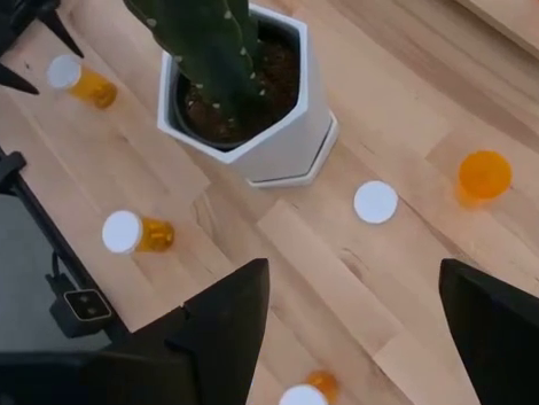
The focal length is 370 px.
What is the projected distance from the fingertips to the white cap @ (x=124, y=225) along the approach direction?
approx. 25.9 centimeters
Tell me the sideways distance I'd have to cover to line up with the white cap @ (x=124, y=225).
22.1 centimeters left
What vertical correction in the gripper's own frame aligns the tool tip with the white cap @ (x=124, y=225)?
9.6 centimeters down
